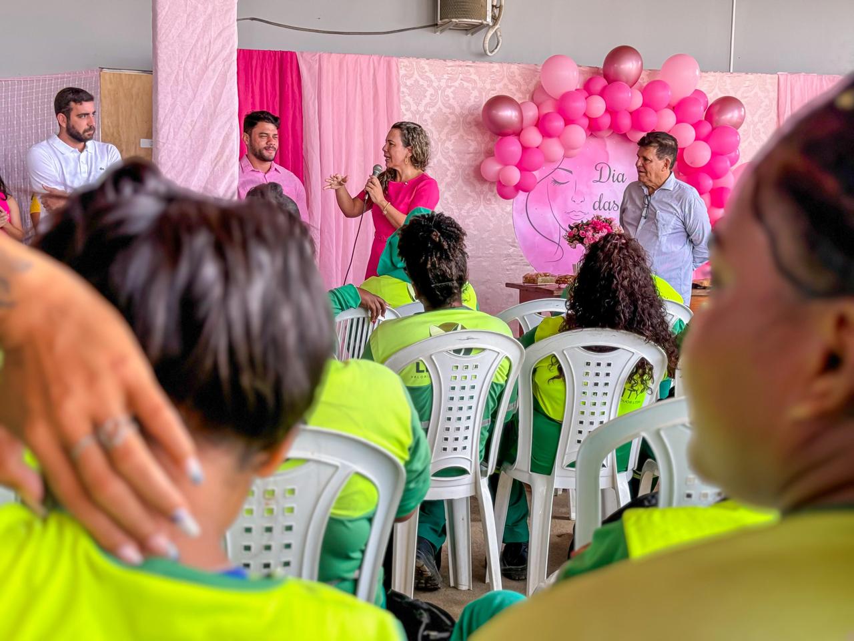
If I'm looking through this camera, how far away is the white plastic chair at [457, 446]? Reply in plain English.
4.17 m from the camera.

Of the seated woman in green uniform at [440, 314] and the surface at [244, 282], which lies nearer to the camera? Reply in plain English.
It's the surface at [244, 282].

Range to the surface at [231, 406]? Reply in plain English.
Maybe 2.37 m.

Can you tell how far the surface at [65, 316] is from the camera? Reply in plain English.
Roughly 2.30 m.

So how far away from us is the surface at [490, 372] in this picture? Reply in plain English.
It's roughly 4.16 m from the lens.

